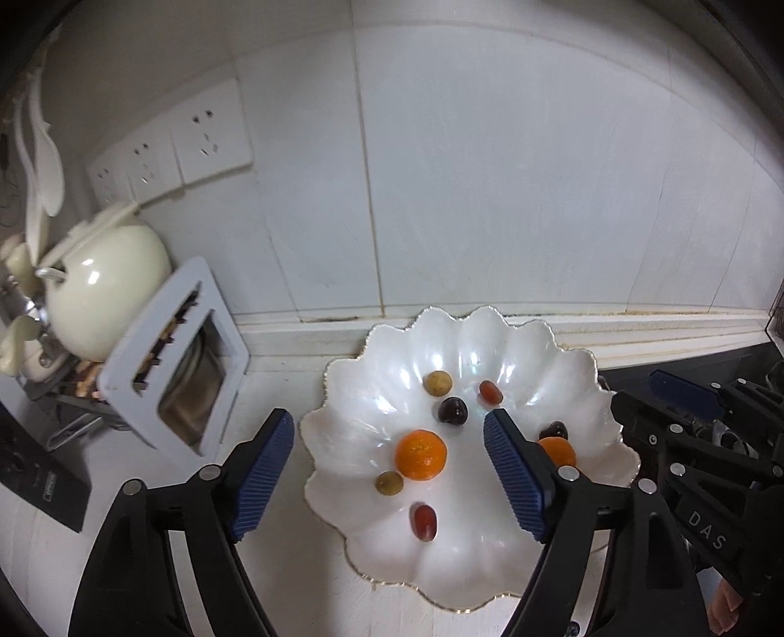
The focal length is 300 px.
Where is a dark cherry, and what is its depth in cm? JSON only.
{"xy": [452, 409], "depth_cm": 27.5}
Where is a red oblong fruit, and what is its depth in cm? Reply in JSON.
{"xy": [490, 392], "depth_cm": 29.4}
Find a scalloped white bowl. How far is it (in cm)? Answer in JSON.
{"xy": [578, 365], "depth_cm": 26.1}
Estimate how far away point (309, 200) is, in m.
0.262
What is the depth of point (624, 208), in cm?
23.5
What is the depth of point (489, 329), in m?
0.316
